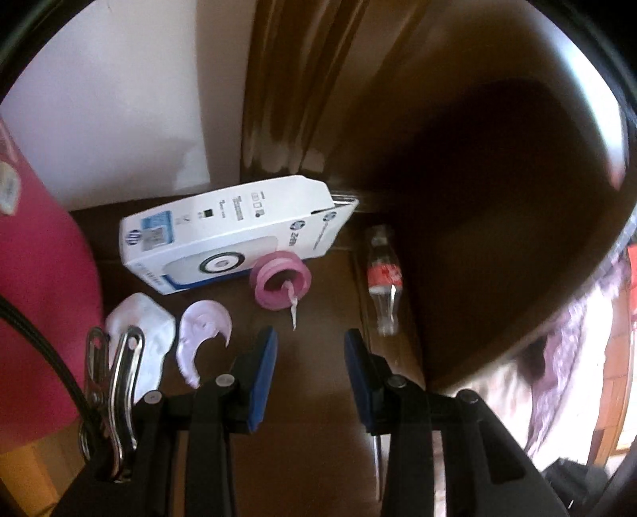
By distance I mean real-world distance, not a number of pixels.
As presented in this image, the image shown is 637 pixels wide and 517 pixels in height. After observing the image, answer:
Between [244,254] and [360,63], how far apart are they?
0.483 ft

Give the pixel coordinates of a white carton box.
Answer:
(223, 234)

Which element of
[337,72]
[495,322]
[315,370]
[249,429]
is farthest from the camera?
[315,370]

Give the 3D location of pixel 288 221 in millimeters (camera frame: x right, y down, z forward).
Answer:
(-14, -30, 154)

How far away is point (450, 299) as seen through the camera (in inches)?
7.33

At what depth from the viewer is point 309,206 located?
6.23 inches

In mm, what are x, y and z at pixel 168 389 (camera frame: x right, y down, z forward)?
(-122, 105, 164)

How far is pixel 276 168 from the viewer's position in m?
0.16

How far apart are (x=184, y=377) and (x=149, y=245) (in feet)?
0.38

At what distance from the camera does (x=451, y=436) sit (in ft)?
0.19

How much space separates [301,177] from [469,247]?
0.461 ft

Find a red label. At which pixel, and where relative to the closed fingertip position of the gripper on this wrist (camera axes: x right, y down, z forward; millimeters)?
(384,278), offset (66, -26, 80)

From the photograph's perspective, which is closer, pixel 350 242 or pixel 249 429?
pixel 249 429

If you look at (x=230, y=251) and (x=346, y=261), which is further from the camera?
(x=346, y=261)

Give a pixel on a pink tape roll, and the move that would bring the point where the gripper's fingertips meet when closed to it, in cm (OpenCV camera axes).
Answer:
(281, 282), offset (-2.4, -2.3, 7.1)

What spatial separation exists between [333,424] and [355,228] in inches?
7.64

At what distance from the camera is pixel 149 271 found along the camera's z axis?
13.9cm

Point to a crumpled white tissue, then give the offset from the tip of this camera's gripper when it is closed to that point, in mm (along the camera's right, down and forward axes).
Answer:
[155,338], offset (-121, 20, 25)

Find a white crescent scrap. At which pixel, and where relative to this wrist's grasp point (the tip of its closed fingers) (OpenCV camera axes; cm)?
[203,326], offset (-9.1, 1.5, 5.8)

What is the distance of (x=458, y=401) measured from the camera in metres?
0.07

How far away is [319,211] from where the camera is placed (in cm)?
15.9

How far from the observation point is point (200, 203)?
0.467ft
